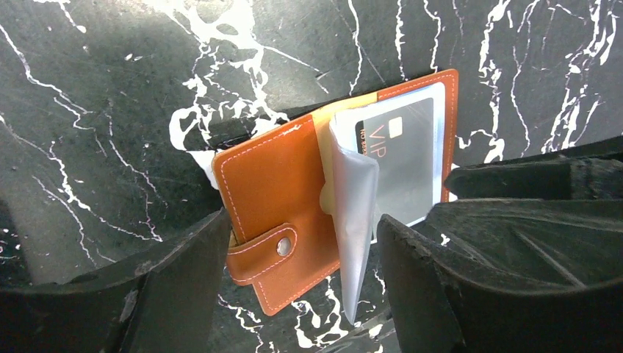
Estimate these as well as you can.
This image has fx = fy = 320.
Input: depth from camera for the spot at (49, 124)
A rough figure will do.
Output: 13 cm
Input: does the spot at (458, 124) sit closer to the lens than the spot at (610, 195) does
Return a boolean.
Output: False
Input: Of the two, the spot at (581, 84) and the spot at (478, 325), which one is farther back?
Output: The spot at (581, 84)
